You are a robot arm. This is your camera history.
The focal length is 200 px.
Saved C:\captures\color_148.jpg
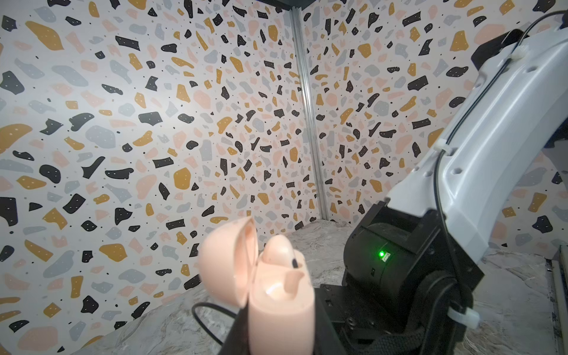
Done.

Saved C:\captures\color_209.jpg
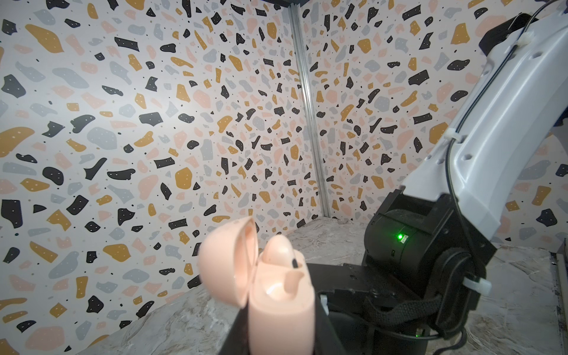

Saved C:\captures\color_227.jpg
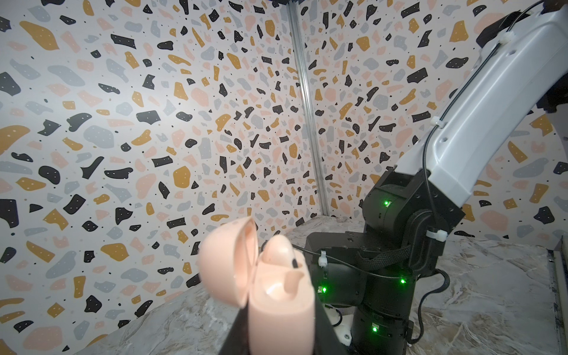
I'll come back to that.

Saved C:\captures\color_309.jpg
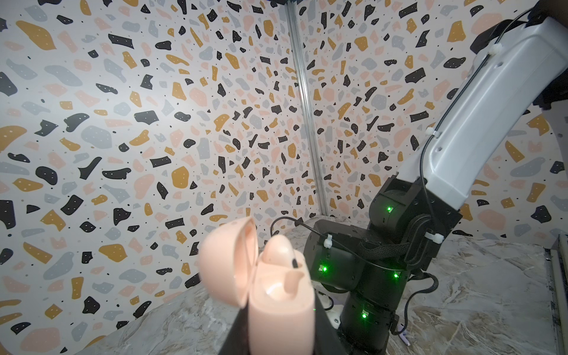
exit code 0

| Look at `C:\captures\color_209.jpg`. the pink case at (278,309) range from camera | 6.6 centimeters. |
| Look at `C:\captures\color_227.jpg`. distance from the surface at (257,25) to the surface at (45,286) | 99.7 centimeters. |
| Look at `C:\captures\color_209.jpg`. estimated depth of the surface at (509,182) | 16.0 centimeters. |
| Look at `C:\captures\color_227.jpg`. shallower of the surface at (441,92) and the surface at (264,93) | The surface at (441,92). |
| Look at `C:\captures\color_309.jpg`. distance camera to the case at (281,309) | 6.6 centimeters. |
